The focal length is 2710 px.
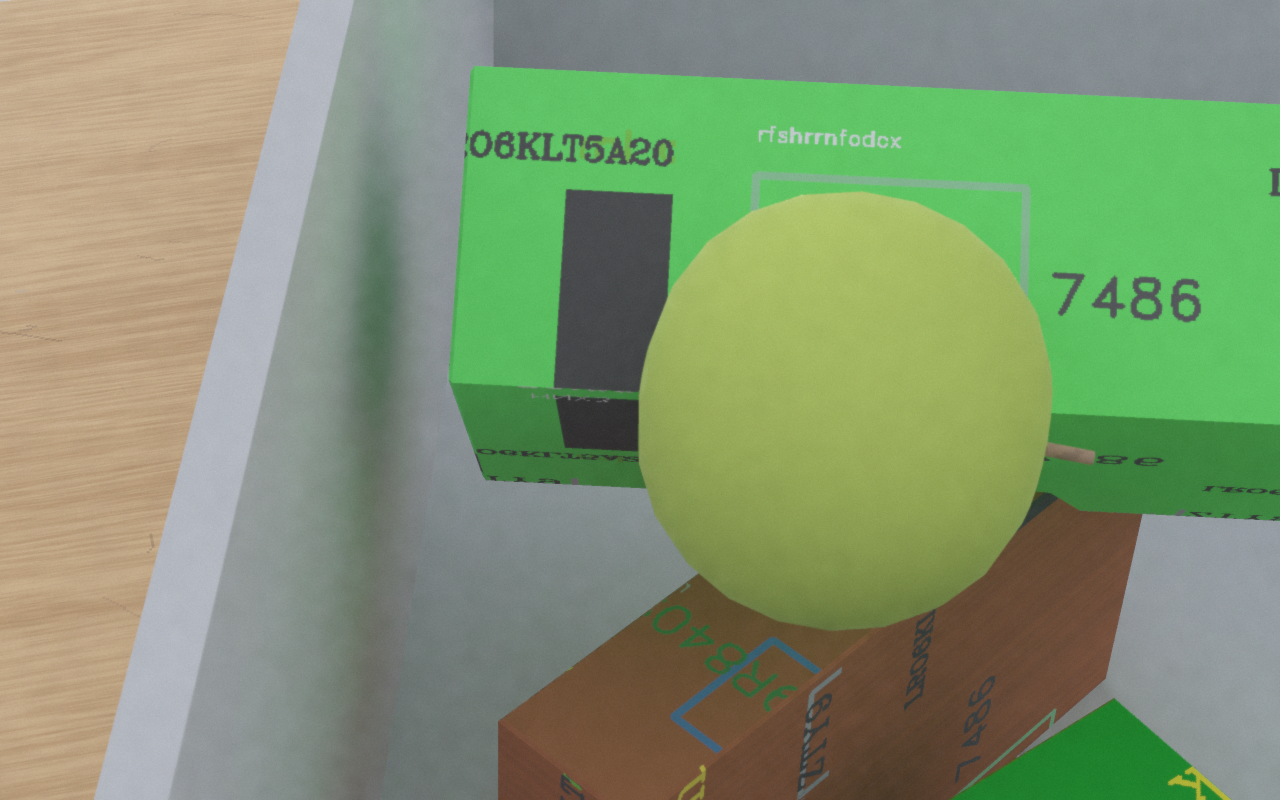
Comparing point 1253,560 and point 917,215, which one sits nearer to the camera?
point 917,215

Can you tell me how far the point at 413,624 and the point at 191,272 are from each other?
0.158 m

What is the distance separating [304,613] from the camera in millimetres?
487

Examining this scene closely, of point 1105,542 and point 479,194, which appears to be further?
point 1105,542

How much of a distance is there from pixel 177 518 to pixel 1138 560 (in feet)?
1.201

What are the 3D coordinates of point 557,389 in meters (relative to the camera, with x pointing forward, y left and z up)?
(0.516, 0.016, 0.002)

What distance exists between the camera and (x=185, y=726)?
372 millimetres

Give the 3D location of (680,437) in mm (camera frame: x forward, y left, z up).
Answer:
(452, -7, -6)

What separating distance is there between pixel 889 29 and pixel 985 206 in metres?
0.322

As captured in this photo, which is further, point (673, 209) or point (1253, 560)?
point (1253, 560)

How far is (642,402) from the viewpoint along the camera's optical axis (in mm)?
470

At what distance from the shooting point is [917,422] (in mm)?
439

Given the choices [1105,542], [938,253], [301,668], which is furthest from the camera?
[1105,542]

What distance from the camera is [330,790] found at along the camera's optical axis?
54.2 centimetres

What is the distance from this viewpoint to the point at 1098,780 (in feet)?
1.840

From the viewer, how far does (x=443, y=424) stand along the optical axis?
0.737m

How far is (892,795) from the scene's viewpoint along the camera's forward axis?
23.94 inches

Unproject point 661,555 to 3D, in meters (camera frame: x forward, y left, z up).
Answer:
(0.703, -0.006, -0.040)

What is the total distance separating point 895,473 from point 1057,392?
8.4 centimetres

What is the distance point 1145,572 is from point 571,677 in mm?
218

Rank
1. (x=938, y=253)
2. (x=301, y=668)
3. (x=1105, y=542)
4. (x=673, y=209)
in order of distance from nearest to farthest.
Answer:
(x=938, y=253) < (x=301, y=668) < (x=673, y=209) < (x=1105, y=542)

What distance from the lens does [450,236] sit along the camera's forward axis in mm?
736
